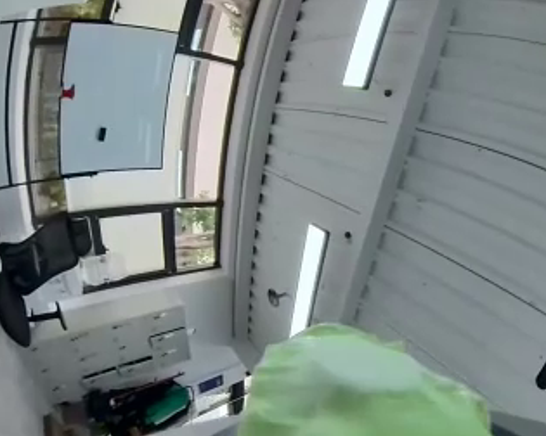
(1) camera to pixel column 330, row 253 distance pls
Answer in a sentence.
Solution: Pixel column 330, row 253 has a depth from the camera of 2.33 m.
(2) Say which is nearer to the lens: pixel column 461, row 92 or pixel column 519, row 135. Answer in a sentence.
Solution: Between pixel column 461, row 92 and pixel column 519, row 135, the one more in the foreground is pixel column 519, row 135.
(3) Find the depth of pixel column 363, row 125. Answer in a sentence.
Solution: The camera sees pixel column 363, row 125 at a depth of 2.01 m.
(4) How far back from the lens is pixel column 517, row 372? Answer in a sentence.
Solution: Pixel column 517, row 372 lies at roughly 0.91 m from the camera.
